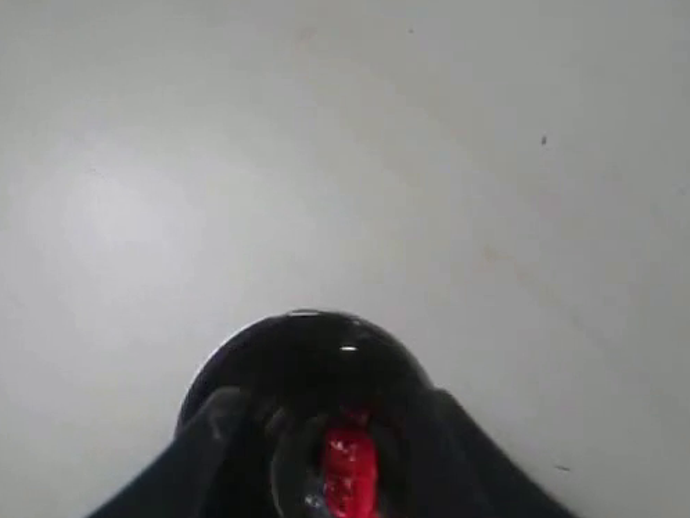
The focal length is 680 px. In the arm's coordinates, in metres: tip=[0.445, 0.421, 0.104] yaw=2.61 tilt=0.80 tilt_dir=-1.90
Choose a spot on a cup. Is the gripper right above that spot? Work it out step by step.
Cup: at (304, 353)
Going straight down, the gripper lands at: (373, 475)
Gap right in the image ≈ -0.018 m
Gap up in the image ≈ 0.030 m
Image right, in the arm's axes = (cos(yaw), sin(yaw)) = (cos(2.61), sin(2.61)) = (-0.862, 0.507)
Image up, in the arm's axes = (-sin(yaw), cos(yaw)) = (-0.507, -0.862)
Move = gap right × image right + gap up × image up = -0.018 × (-0.862, 0.507) + 0.030 × (-0.507, -0.862) = (0.000, -0.035) m
Goal = tip + move = (0.445, 0.421) + (0.000, -0.035) = (0.445, 0.386) m
Length of the move = √(0.000² + (-0.035)²) = 0.035 m
Lined up (within 0.02 m)? 0.035 ≥ 0.02, so no
